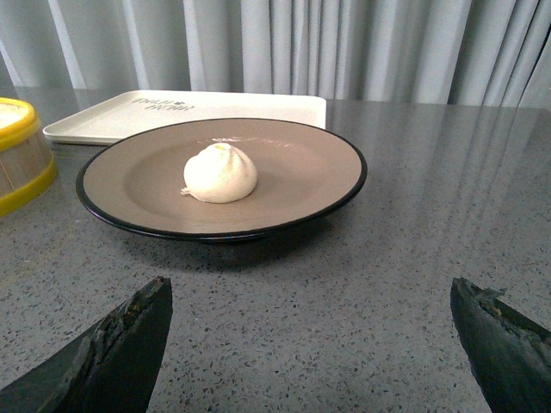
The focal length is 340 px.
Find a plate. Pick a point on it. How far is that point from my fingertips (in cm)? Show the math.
Where the fingertips would meet: at (302, 287), depth ≈ 10.0 cm
Plate: at (318, 169), depth ≈ 30.0 cm
Ahead = object depth - fingertip depth = 30.0 - 10.0 = 20.0 cm
Right of the fingertips ≈ 3.0 cm
Down from the fingertips ≈ -5.9 cm
Straight-line distance = sqrt(ahead^2 + right^2 + down^2) = sqrt(20.0^2 + 3.0^2 + (-5.9)^2) = 21.1 cm
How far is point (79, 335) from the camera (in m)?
0.187
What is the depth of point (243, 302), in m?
0.207
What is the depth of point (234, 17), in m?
0.650
